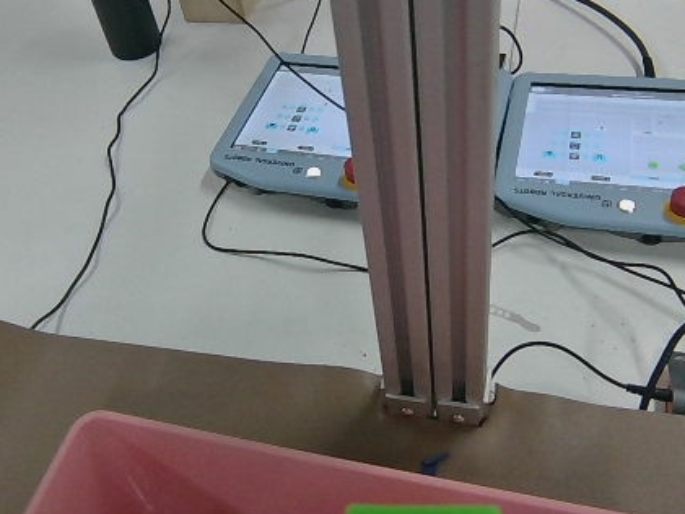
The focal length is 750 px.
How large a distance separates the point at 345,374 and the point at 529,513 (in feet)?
0.636

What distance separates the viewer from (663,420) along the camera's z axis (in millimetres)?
469

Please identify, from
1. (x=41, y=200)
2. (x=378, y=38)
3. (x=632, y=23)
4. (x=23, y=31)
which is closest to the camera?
(x=378, y=38)

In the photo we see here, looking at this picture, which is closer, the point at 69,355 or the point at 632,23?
the point at 69,355

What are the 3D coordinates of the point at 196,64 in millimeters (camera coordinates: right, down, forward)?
(-195, -257, 1005)

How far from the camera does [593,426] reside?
0.472 meters

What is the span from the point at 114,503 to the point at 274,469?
0.110m

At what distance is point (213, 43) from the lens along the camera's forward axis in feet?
3.391

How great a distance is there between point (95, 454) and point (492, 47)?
296 mm

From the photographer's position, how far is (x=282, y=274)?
2.413ft

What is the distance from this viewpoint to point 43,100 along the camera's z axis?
39.05 inches

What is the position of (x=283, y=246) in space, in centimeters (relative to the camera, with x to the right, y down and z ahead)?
(-5.9, -1.1, 75.9)

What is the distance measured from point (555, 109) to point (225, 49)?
0.461 metres

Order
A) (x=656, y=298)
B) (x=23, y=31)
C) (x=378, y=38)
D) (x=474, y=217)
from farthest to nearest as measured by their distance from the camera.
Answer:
(x=23, y=31) > (x=656, y=298) > (x=474, y=217) > (x=378, y=38)

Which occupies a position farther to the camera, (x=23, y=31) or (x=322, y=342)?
(x=23, y=31)

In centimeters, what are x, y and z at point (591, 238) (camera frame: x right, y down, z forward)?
(23.7, -1.8, 71.0)

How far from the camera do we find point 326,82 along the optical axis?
0.884 metres

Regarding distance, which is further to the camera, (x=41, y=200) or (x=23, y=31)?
(x=23, y=31)

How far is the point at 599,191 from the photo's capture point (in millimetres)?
714

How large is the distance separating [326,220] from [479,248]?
1.405 ft

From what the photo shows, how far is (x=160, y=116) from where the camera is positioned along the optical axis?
935 mm

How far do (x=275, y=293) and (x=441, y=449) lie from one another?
0.948 feet

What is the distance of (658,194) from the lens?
2.299 feet
